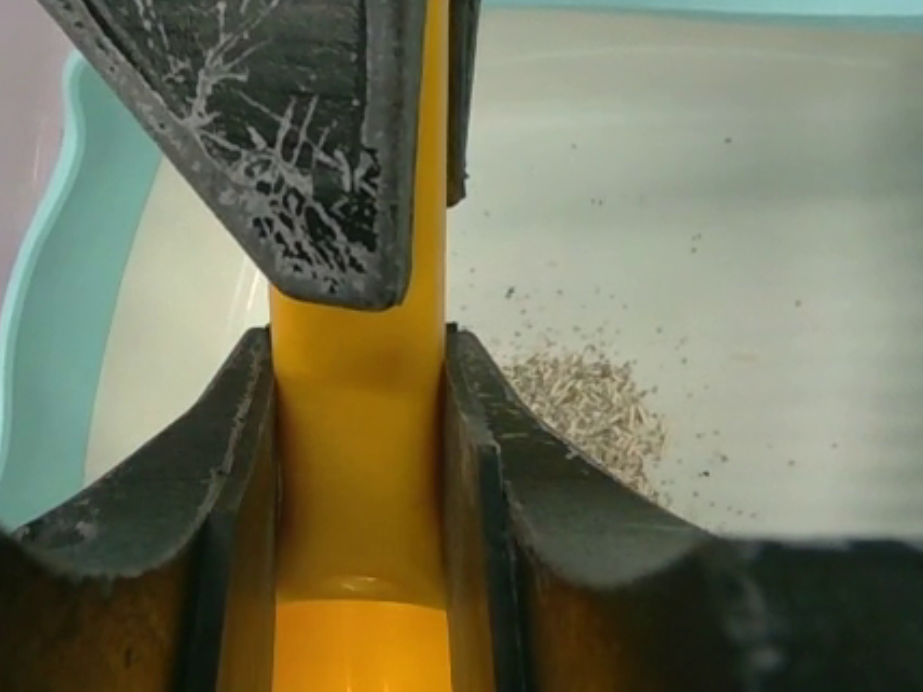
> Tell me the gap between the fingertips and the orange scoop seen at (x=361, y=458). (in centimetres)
3 cm.
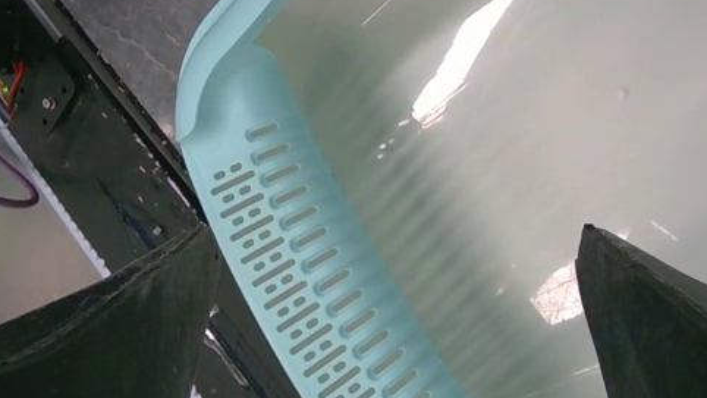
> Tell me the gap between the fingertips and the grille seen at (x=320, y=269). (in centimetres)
21 cm.
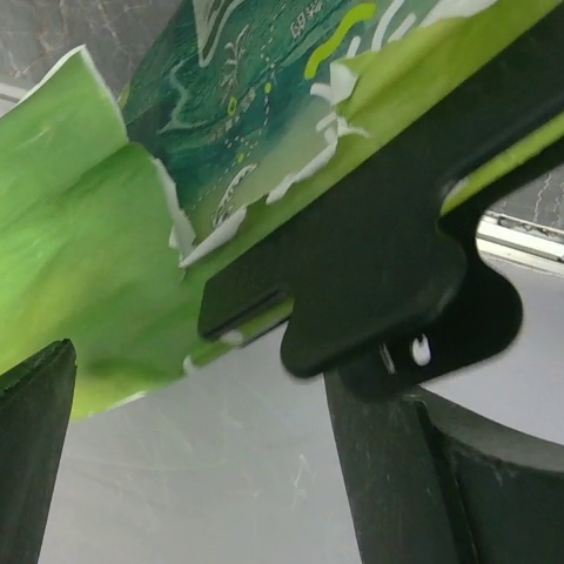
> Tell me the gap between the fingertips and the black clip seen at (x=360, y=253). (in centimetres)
7 cm.
